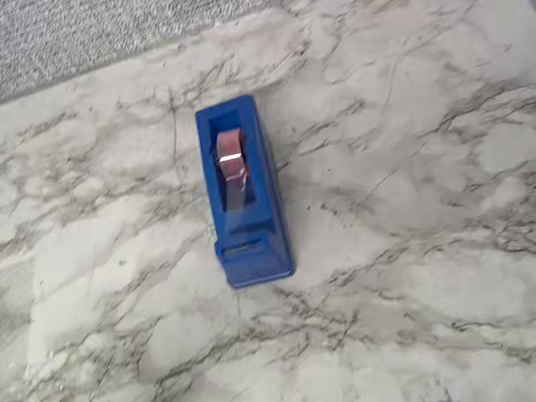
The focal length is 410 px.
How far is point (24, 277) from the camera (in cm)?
46.5
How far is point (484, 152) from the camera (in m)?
0.364
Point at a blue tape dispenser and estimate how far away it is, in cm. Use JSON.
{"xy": [253, 252], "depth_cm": 32.7}
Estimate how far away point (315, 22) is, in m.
0.496
